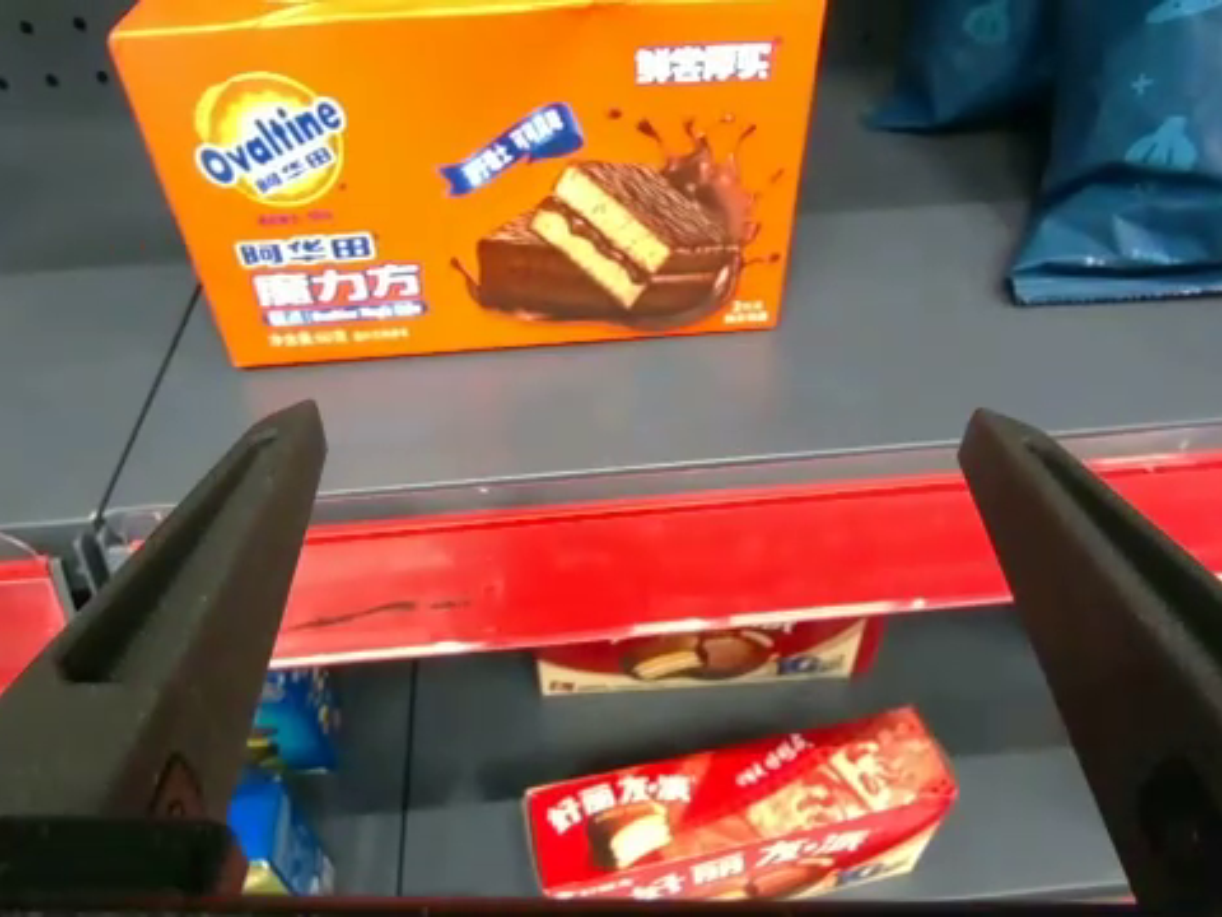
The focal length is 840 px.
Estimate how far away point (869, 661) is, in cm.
61.8
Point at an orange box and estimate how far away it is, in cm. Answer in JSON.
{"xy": [469, 179], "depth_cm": 22.4}
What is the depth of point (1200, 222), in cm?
25.0
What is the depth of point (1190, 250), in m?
0.256
